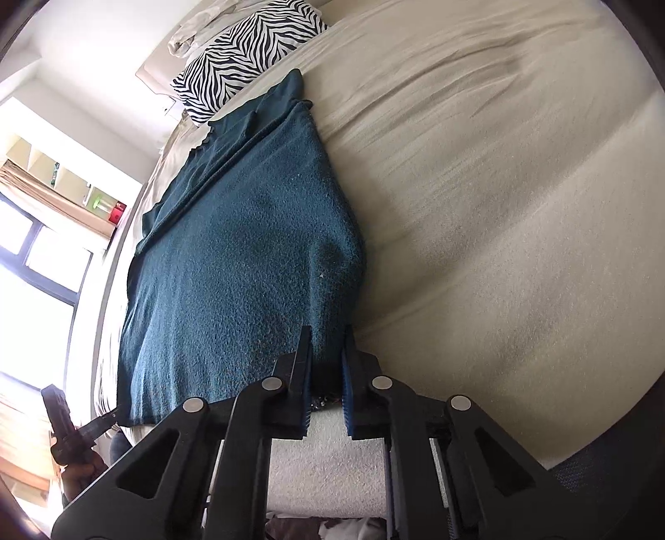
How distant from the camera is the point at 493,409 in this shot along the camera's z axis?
0.295ft

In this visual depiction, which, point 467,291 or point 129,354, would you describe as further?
point 129,354

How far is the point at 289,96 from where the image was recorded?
32.8cm

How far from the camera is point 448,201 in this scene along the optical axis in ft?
0.468

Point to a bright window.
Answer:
(37, 266)

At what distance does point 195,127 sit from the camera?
800 mm

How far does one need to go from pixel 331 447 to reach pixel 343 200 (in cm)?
16.5

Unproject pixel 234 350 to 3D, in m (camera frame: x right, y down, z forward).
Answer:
(-0.075, 0.062, 0.188)

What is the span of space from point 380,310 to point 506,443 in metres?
0.102

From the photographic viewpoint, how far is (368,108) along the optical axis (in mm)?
220

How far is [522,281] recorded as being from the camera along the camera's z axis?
103mm

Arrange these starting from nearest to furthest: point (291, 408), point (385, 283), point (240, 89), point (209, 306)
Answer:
1. point (291, 408)
2. point (385, 283)
3. point (209, 306)
4. point (240, 89)

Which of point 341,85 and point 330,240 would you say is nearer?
point 330,240

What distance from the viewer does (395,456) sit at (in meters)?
0.051

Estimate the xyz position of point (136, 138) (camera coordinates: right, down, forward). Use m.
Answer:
(-2.028, -1.411, 1.858)

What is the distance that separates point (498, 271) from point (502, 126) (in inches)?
4.56

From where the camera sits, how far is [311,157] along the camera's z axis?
225 millimetres

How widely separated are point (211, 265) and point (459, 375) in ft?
0.818
